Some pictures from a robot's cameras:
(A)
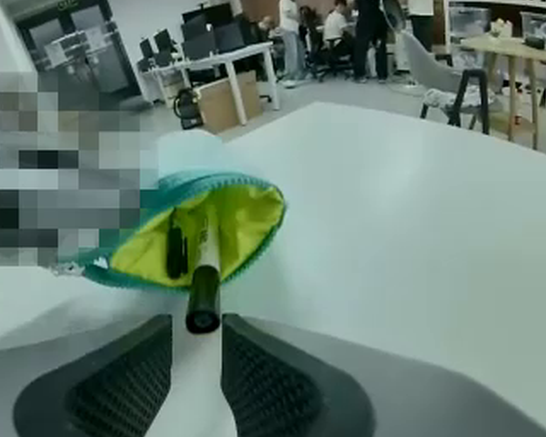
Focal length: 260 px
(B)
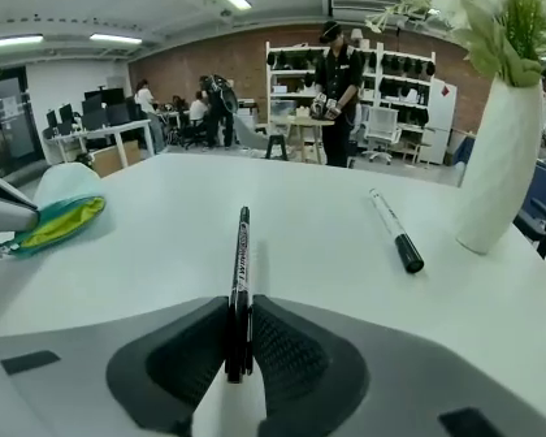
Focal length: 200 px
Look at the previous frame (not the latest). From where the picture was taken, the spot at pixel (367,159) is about 298 millimetres away.
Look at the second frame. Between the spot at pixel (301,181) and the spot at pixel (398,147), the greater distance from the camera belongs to the spot at pixel (398,147).
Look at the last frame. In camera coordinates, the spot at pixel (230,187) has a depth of 313 millimetres.
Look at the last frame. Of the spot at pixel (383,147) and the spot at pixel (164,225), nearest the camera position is the spot at pixel (164,225).
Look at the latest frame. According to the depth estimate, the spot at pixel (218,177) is 349 millimetres from the camera.
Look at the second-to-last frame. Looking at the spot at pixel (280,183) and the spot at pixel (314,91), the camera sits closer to the spot at pixel (280,183).
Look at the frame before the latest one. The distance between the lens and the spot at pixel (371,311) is 161 millimetres.
